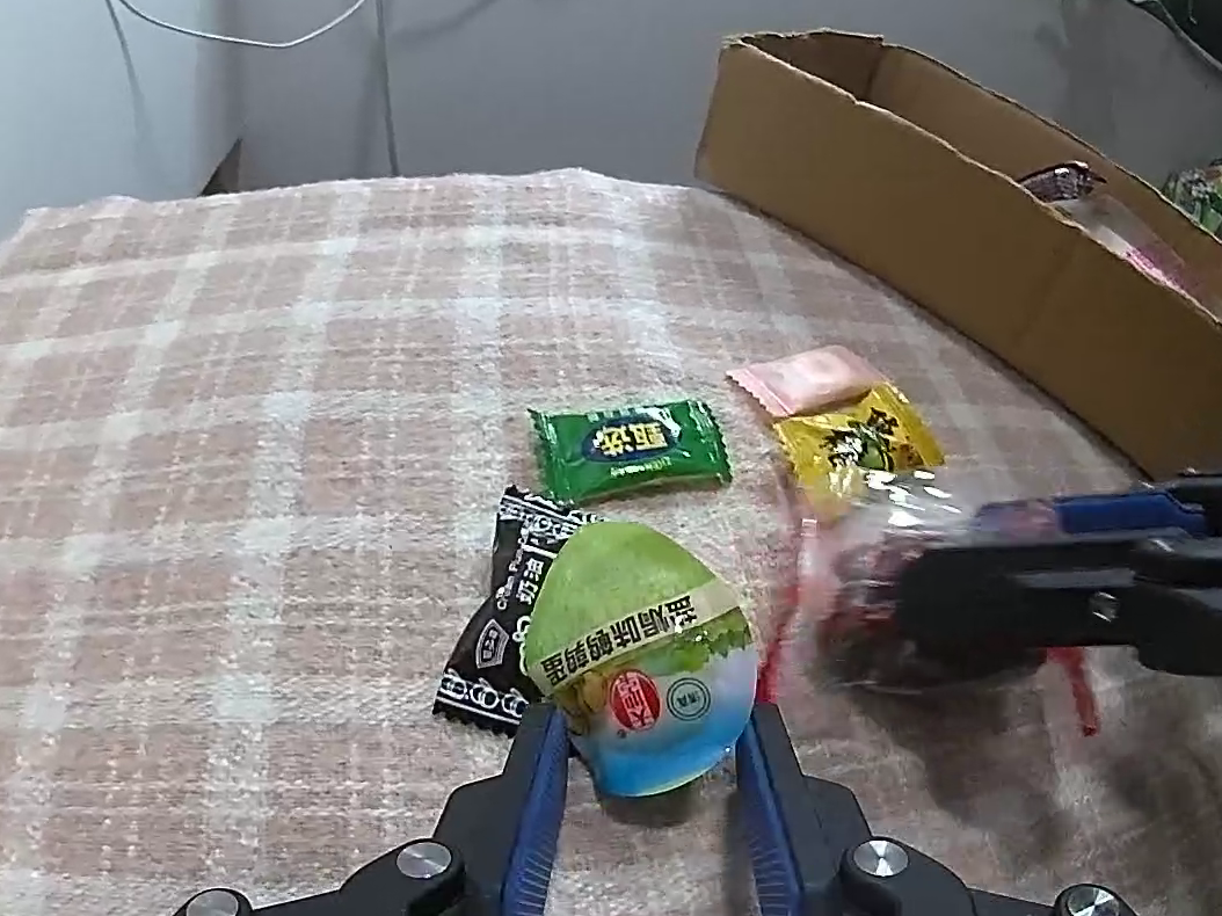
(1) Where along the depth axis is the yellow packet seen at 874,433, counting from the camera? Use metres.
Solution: about 0.177m
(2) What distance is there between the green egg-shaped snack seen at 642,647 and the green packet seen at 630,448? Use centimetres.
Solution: about 6.1cm
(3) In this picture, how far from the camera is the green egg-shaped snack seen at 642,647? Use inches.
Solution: about 4.6in
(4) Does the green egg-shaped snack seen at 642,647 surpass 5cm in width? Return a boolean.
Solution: false
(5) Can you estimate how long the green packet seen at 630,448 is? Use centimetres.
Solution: about 4.4cm
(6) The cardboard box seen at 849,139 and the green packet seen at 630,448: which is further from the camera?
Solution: the cardboard box
